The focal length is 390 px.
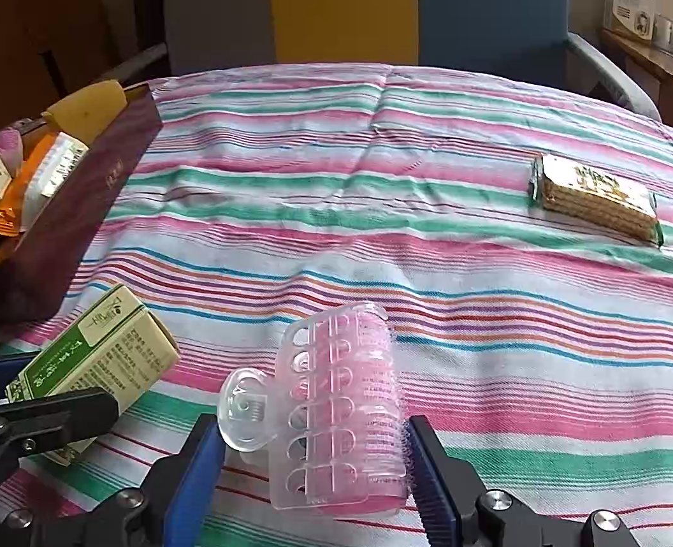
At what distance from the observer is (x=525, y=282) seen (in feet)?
0.612

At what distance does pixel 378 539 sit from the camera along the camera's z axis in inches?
4.26

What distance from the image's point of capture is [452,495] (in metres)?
0.074

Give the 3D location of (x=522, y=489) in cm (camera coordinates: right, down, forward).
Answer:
(7.0, 7.6, 11.5)

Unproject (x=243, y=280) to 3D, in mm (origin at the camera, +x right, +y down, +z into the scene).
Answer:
(-49, 3, 203)

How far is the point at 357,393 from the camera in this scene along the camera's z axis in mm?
108

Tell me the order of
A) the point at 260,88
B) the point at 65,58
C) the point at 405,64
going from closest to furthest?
the point at 260,88 < the point at 405,64 < the point at 65,58

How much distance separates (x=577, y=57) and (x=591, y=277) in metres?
0.796

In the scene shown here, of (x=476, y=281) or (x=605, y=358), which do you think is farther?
(x=476, y=281)

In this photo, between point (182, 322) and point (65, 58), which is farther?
point (65, 58)

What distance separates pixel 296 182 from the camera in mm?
268

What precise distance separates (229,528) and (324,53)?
104.4 cm

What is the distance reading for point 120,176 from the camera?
0.289 meters

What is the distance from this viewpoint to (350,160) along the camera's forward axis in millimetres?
285

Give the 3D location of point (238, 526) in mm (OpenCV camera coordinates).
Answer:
(-33, 87, 112)

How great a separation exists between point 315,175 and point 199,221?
8.7cm

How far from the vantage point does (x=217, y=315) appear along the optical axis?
0.610ft

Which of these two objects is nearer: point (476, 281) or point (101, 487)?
point (101, 487)

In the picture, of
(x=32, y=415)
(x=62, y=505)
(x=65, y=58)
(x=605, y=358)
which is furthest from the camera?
(x=65, y=58)

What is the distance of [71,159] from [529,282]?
31.6 centimetres

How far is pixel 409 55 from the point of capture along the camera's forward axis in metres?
0.860

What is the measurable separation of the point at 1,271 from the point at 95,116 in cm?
20.5

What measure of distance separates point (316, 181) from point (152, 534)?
239mm
